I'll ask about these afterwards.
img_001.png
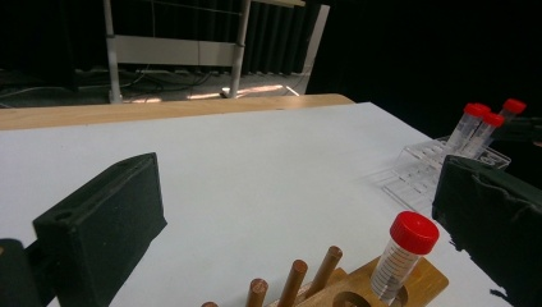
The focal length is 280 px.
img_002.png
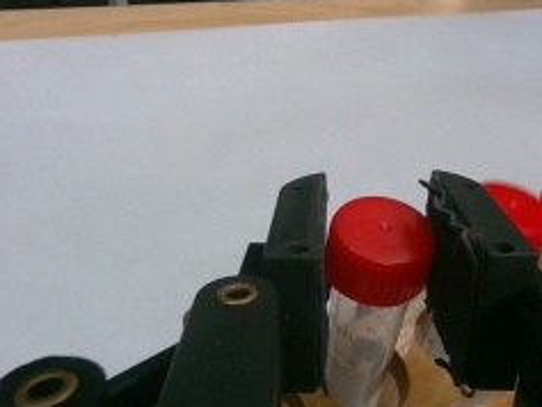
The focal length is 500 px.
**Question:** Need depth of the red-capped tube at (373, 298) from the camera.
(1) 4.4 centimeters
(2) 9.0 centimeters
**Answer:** 2

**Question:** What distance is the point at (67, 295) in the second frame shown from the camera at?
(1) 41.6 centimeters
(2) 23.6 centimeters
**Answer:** 2

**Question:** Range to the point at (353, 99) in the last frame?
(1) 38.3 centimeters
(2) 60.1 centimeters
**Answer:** 1

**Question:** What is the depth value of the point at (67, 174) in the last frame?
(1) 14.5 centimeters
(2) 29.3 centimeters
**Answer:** 2

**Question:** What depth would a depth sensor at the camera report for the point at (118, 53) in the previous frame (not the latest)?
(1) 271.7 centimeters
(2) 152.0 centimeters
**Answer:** 2

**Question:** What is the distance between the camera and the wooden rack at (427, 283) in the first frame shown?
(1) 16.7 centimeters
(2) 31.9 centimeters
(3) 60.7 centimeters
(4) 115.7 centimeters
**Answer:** 1

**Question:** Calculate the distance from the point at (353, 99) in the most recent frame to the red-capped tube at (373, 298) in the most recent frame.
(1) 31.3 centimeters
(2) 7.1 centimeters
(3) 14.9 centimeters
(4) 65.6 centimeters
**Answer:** 1

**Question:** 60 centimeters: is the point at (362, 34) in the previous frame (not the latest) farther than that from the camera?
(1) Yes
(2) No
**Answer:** 1

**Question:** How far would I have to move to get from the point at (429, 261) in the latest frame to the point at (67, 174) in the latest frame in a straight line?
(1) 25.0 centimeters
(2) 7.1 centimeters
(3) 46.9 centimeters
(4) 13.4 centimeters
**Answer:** 1

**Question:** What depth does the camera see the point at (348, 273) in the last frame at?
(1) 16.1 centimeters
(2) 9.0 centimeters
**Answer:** 2

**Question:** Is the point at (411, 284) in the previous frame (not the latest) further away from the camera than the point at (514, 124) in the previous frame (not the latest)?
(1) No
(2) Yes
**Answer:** 1

